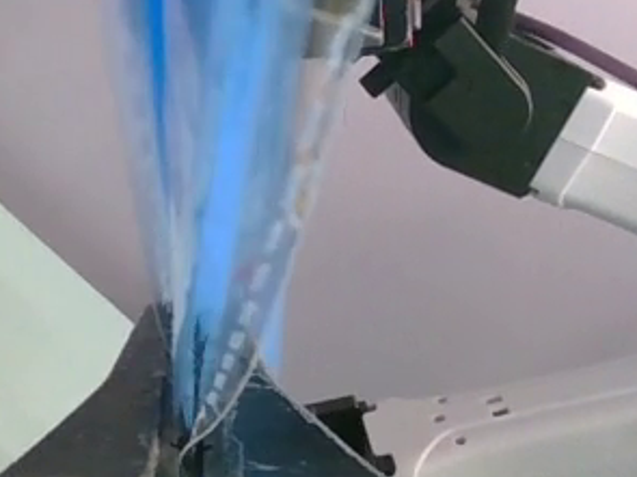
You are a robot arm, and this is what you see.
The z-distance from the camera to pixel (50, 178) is 760 millimetres.
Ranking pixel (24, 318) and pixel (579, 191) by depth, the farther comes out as pixel (24, 318).
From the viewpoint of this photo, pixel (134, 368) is 111 millimetres away.
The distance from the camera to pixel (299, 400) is 823 millimetres.
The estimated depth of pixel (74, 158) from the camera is 756 millimetres.
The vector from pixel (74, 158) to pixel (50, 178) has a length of 27 millimetres.
